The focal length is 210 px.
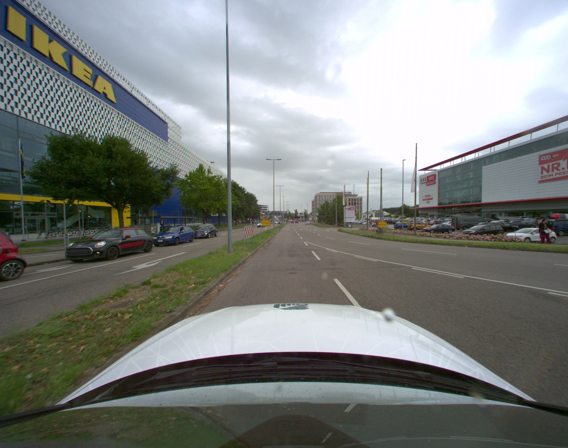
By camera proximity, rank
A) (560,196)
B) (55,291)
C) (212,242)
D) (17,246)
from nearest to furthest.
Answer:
(55,291) < (17,246) < (212,242) < (560,196)

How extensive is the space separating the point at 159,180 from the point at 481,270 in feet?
89.6

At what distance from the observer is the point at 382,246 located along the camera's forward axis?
578 inches

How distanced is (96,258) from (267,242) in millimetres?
10363

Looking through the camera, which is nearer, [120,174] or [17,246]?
[17,246]

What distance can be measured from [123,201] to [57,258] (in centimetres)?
1544

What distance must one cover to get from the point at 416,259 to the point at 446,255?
226cm

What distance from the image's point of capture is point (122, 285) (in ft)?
15.7

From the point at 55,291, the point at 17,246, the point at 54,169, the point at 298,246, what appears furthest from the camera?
the point at 54,169

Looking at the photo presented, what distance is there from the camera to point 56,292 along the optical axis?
5.09 metres

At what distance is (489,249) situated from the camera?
39.5 feet

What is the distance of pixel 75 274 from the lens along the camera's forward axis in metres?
6.98

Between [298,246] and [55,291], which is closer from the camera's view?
[55,291]

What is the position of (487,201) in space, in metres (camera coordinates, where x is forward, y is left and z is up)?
(78.30, -76.39, 8.47)

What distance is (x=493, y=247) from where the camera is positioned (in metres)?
12.5

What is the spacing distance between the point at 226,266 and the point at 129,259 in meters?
6.14

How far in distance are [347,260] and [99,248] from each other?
10.5m

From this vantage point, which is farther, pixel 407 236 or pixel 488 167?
pixel 488 167

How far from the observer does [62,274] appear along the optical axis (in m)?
7.12

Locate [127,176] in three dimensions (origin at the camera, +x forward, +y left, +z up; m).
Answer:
(20.40, 14.79, 4.39)

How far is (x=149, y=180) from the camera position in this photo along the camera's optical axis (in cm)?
2238

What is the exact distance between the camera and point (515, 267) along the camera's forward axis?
6.99 meters

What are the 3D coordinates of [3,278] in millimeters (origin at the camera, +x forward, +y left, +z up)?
(6237, 7979, -1537)
